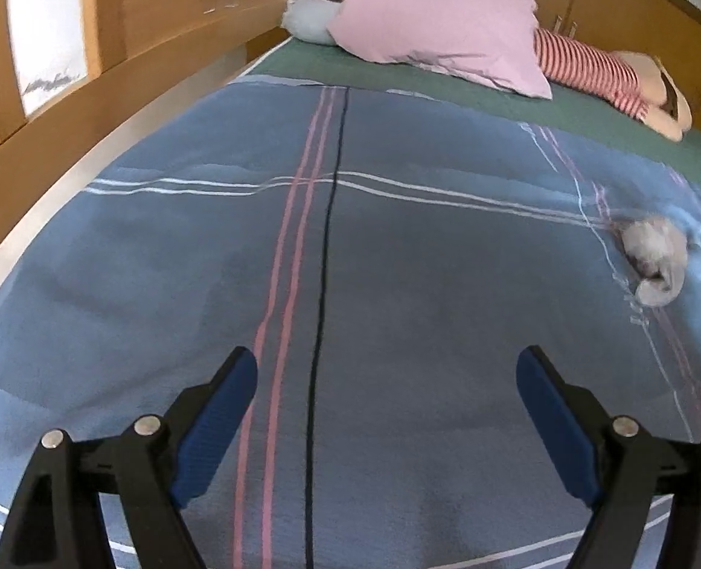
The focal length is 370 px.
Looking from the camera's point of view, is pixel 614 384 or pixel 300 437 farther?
pixel 614 384

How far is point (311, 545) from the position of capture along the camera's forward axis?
0.490 feet

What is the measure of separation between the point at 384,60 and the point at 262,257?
0.56m

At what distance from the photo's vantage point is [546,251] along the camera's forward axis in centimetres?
30.7

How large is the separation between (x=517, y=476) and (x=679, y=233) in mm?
305

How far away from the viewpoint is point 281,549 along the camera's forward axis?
146mm

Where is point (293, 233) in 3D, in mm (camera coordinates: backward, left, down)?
(-286, 45, -39)

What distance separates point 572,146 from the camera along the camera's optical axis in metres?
0.49

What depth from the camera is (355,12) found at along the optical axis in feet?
1.92

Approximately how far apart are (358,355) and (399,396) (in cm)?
3.5

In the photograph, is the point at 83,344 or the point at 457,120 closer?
the point at 83,344

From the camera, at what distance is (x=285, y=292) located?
24.9 cm

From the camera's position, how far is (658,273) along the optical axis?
27.8cm

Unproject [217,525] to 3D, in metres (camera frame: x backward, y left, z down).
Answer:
(-0.148, 0.069, 0.121)

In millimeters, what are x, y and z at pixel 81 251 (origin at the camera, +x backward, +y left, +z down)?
(-250, 226, -21)

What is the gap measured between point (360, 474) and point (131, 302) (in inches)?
7.28

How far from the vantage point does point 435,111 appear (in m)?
0.48

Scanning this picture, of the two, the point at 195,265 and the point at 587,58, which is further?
the point at 587,58

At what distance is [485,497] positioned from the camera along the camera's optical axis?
0.557 feet

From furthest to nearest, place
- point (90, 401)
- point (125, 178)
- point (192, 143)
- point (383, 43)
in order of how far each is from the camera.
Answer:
point (383, 43) → point (192, 143) → point (125, 178) → point (90, 401)

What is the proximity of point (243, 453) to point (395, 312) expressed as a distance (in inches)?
5.25

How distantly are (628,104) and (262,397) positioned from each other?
3.724 ft

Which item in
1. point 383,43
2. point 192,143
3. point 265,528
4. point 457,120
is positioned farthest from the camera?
point 383,43
